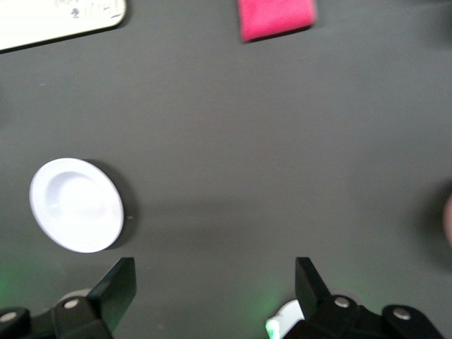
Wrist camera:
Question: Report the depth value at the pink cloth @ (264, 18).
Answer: Approximately 45 cm.

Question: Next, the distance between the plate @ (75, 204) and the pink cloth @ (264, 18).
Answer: Approximately 55 cm.

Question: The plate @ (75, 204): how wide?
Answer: Approximately 22 cm.

